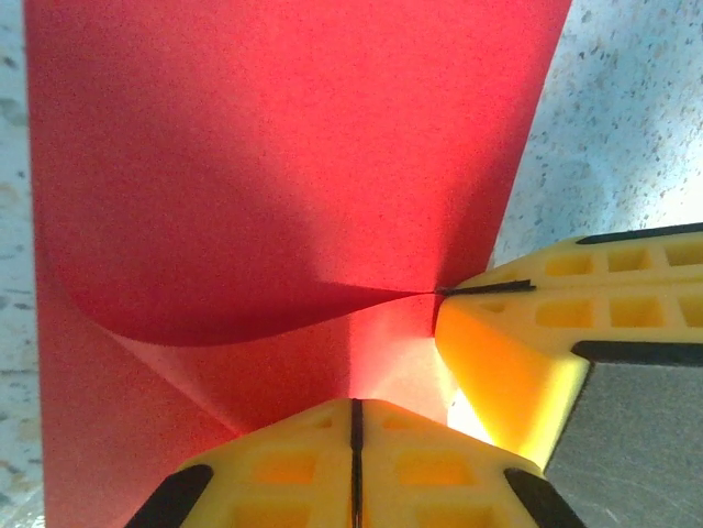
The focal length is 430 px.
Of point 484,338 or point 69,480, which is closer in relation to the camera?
point 69,480

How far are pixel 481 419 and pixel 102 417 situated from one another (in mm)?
74

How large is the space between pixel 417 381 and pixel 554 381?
0.046 m

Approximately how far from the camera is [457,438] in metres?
0.072

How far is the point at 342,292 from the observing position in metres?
0.087

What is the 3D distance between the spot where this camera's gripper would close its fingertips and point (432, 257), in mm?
40

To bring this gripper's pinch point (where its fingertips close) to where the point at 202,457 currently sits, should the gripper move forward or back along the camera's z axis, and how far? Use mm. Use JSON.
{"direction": "back", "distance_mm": 26}

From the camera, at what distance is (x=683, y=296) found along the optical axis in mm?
77

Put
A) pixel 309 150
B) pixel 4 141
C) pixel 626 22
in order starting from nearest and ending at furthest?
pixel 4 141, pixel 309 150, pixel 626 22

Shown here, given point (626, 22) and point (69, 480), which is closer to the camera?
point (69, 480)

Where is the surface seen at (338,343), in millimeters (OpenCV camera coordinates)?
(-3, 17, 92)

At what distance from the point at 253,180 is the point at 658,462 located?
0.081 m

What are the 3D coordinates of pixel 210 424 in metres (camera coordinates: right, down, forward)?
(-0.027, 0.030, 0.080)

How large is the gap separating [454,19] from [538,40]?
0.027 meters

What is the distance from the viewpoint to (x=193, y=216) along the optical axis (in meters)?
0.064

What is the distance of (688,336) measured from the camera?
68 mm

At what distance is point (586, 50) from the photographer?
0.342 ft

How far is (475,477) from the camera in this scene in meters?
0.061

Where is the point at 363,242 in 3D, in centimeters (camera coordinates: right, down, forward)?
(0.2, -0.4, 8.6)

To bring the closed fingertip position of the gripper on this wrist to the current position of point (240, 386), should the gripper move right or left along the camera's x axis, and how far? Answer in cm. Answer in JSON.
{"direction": "left", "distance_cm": 2.2}

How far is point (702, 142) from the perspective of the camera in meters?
0.169

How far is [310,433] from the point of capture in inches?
2.90

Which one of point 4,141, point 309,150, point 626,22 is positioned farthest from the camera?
point 626,22

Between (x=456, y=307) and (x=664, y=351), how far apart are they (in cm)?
4.1

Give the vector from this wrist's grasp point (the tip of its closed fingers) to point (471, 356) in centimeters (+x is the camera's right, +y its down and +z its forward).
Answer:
(2.5, -1.4, 0.2)

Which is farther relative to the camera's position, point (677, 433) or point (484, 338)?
point (484, 338)

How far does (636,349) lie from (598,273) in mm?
29
